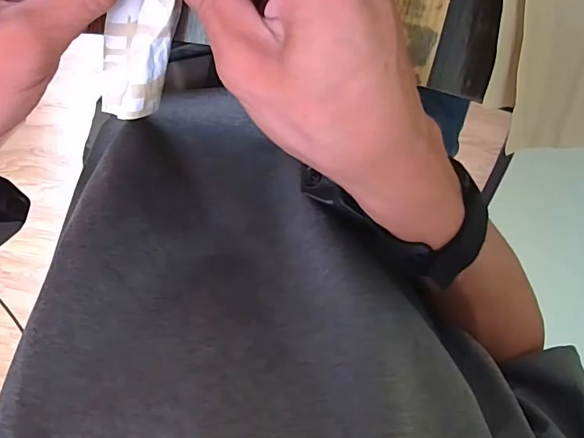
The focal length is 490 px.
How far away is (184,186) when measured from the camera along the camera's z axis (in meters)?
0.29

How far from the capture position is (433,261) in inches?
8.61

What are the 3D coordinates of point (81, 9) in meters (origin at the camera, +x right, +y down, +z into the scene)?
(-0.069, -0.073, 0.143)

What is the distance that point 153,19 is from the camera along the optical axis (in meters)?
0.19

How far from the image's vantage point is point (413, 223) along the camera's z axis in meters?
0.20

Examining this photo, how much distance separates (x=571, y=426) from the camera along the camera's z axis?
0.25 m

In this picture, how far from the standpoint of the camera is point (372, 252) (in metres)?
0.26

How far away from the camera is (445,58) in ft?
0.76

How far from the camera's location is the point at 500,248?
0.884 ft

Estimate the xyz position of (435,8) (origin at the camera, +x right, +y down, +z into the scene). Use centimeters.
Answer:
(7.5, -10.1, 21.6)

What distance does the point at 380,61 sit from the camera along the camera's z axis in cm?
15.4
